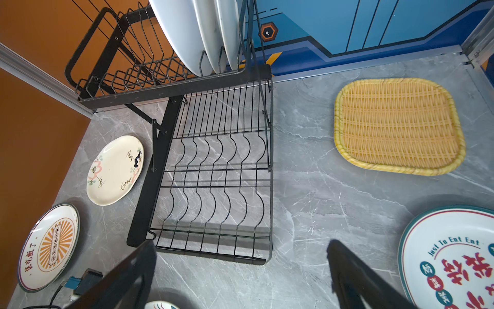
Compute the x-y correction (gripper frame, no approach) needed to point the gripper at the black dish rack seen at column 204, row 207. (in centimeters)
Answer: 8.9 left; 20.5 down
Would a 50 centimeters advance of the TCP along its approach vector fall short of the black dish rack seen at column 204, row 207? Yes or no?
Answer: No
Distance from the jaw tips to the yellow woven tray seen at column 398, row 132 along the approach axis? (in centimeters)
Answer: 26.8
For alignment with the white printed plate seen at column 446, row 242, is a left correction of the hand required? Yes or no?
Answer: No
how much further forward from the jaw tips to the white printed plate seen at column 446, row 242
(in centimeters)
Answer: 12.4
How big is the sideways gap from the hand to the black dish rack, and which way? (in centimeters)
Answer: 8.9 left
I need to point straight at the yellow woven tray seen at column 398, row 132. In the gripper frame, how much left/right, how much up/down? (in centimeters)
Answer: 31.5 right; 3.7 down
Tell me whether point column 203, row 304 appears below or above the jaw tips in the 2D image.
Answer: Below
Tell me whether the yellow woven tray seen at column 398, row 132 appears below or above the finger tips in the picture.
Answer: Above
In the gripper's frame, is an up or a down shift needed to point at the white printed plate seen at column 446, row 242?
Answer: down
